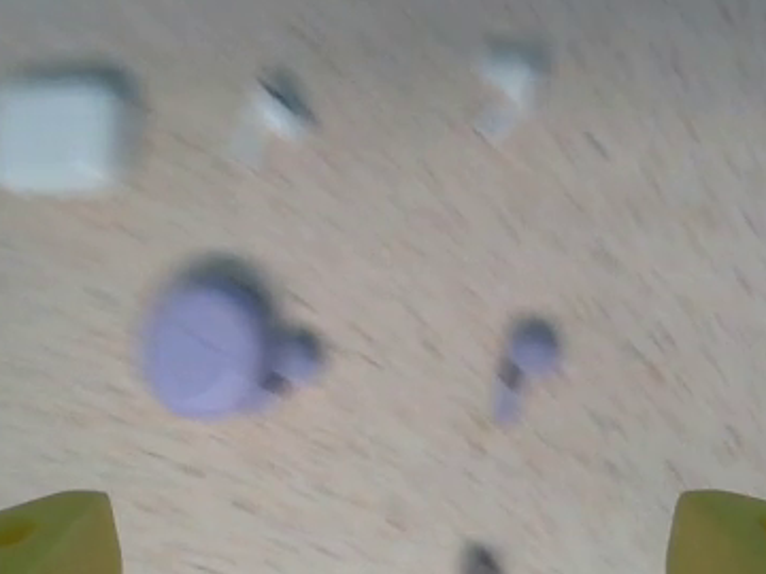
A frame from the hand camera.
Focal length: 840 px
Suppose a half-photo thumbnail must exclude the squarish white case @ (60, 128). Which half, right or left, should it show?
right
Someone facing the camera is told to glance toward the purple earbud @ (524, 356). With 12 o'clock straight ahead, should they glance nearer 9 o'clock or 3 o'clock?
9 o'clock
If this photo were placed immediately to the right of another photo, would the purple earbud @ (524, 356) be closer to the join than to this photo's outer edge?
no
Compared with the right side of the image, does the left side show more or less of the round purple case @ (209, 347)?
more
